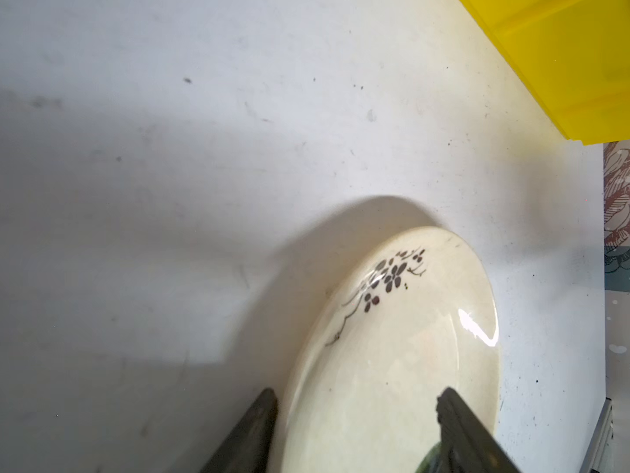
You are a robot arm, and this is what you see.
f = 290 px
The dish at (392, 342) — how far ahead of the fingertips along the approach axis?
Approx. 3 cm
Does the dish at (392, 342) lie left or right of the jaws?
Right
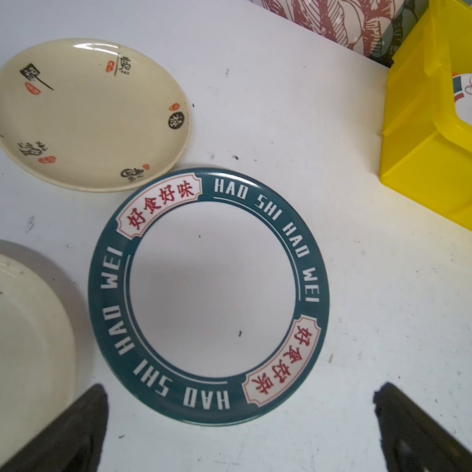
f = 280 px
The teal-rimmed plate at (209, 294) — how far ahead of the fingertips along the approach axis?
Approx. 11 cm
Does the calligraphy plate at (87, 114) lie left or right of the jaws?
Left
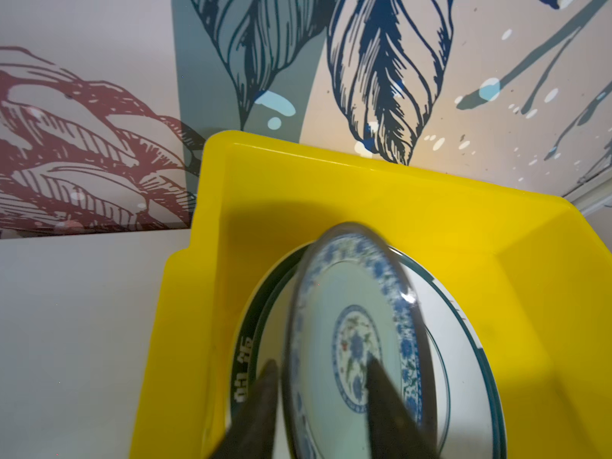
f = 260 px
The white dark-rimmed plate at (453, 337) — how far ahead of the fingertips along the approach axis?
Approx. 9 cm
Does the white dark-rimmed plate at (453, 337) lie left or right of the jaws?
Right
